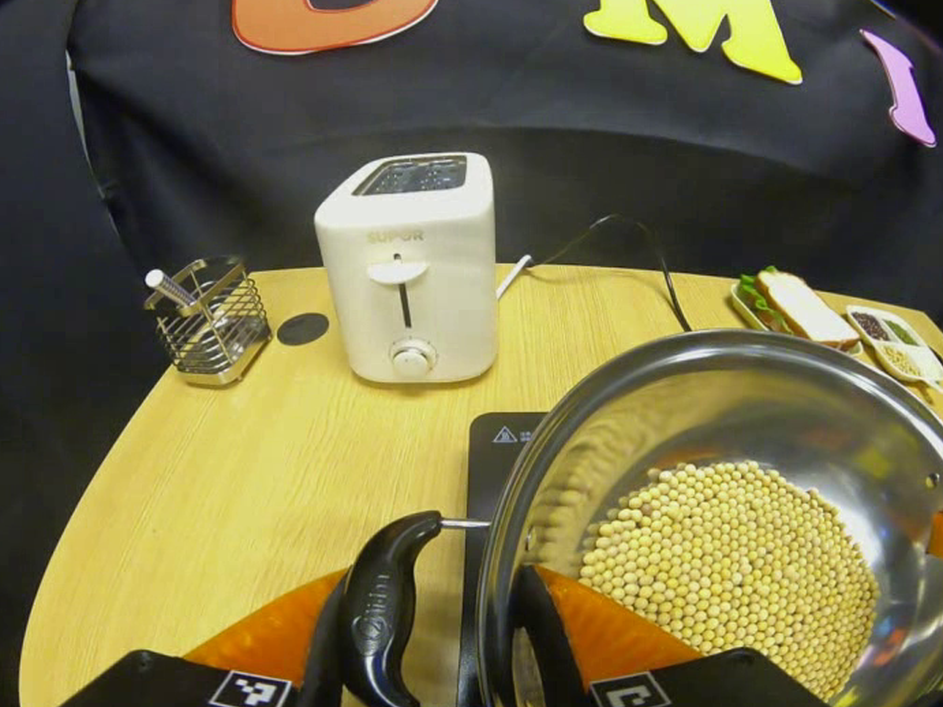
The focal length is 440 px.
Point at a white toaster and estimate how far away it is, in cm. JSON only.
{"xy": [407, 217], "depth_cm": 23.2}
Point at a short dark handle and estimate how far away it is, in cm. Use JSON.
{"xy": [377, 616], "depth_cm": 10.5}
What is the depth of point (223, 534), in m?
0.23
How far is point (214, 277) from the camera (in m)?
0.33
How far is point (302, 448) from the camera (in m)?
0.28
